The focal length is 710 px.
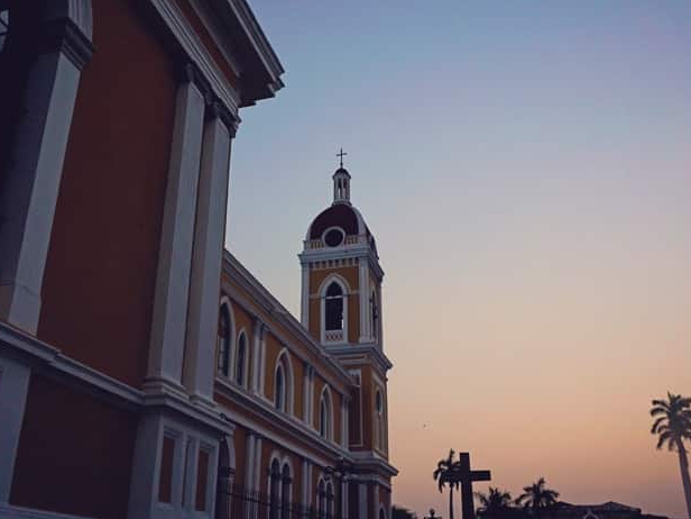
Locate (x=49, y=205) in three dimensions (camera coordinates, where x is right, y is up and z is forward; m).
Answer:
(-2.43, 0.45, 5.64)

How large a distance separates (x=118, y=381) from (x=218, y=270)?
2.38 meters

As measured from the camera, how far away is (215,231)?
8555 millimetres

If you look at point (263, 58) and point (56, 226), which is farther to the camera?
point (263, 58)

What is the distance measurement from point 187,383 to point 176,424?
682mm

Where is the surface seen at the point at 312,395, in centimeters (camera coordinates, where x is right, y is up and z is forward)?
(-123, -490, 2574)

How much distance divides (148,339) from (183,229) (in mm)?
1309

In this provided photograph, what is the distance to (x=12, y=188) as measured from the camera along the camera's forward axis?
5.51m

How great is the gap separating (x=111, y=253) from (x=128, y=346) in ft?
3.01

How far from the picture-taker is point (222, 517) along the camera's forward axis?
26.6ft

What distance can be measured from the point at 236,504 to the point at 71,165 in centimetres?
1245

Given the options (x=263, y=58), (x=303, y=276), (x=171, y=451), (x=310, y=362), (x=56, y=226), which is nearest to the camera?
(x=56, y=226)

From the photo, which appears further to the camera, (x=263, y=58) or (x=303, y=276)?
(x=303, y=276)

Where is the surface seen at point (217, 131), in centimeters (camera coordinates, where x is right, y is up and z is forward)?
(-163, 161, 878)

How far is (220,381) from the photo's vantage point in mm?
17632

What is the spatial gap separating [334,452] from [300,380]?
408cm

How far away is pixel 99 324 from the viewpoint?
6331mm

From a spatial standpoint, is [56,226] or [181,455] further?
[181,455]

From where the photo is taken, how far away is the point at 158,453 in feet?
21.7

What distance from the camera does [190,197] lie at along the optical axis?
7.88m

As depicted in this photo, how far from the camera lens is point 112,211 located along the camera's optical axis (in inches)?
265

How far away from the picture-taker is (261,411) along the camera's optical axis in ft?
66.2

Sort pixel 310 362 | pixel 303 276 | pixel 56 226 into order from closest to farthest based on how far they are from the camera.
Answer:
pixel 56 226 → pixel 310 362 → pixel 303 276
